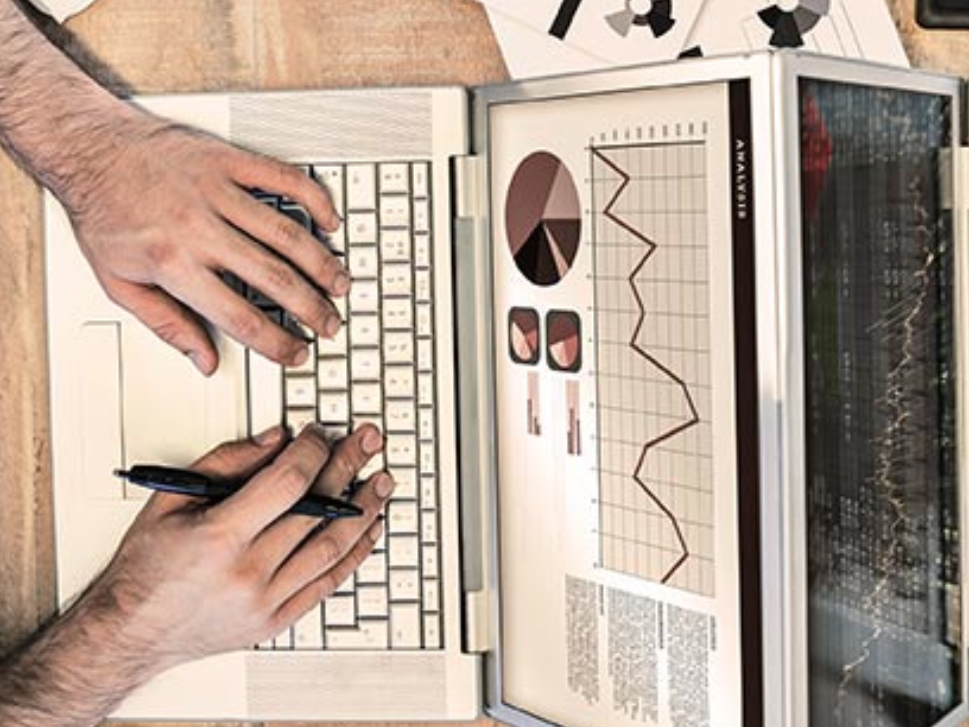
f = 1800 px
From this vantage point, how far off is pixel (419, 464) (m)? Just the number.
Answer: 0.990
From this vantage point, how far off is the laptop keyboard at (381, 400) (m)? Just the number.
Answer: 0.993
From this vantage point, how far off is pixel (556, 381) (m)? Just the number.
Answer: 0.930
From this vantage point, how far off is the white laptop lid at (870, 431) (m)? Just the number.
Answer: 0.878
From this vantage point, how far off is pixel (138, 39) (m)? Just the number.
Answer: 1.026
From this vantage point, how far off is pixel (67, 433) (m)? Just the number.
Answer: 1.015
